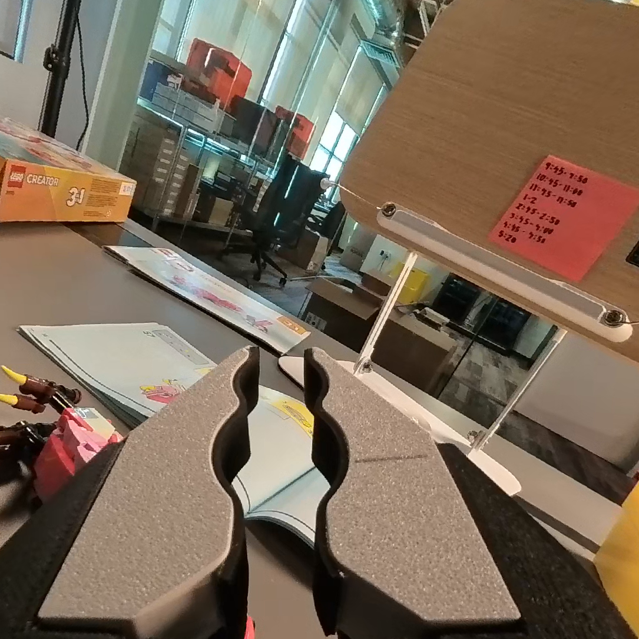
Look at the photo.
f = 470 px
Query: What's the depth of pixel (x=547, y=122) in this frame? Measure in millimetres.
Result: Around 428mm.
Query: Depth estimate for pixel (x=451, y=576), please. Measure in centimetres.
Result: It's 6.6cm away.
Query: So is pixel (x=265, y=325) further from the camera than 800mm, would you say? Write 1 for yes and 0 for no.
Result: 0
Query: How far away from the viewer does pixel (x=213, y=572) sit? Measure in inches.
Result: It's 2.5in away.
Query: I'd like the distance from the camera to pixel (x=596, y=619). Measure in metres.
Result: Pixel (x=596, y=619) sits about 0.061m away.
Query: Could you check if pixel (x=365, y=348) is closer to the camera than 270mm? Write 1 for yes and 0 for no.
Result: 0
